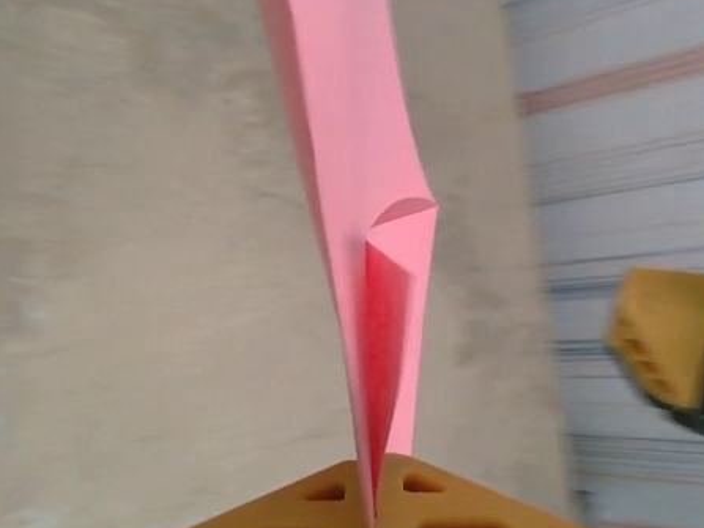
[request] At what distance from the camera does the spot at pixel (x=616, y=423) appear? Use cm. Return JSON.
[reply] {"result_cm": 70.8}
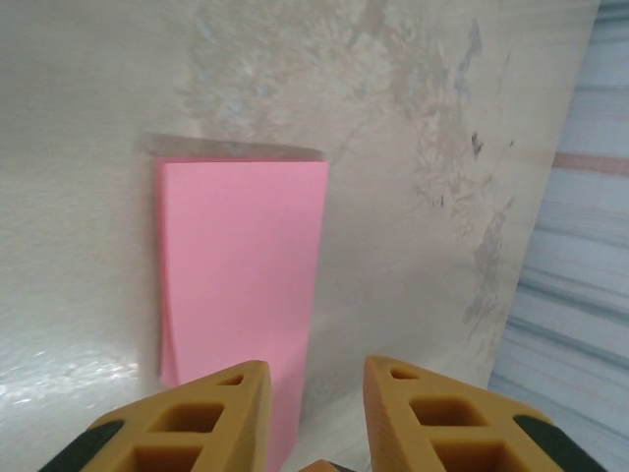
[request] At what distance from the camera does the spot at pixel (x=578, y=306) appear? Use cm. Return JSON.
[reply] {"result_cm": 62.5}
